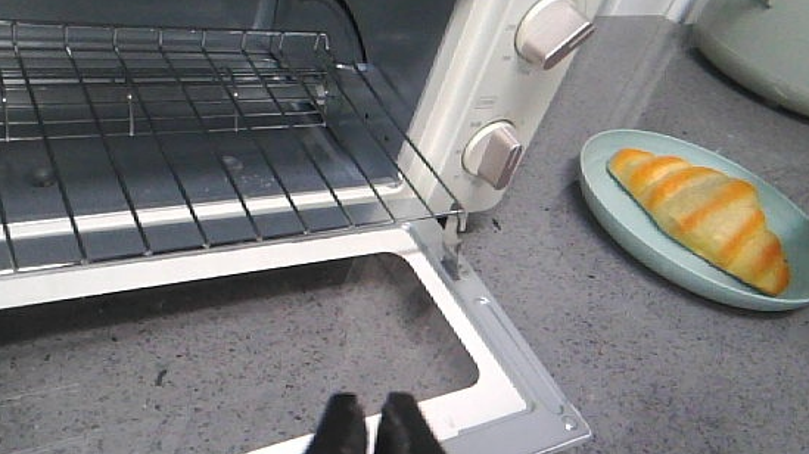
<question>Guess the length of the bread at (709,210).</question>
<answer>14.2 centimetres</answer>
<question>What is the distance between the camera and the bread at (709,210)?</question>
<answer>53.4 centimetres</answer>
